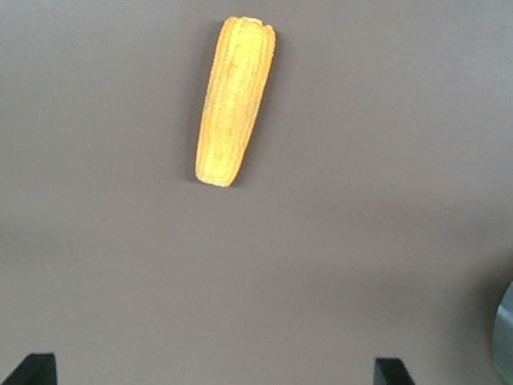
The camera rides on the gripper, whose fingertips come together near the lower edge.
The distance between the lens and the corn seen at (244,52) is 470 millimeters.
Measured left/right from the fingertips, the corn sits 4 millimeters right.
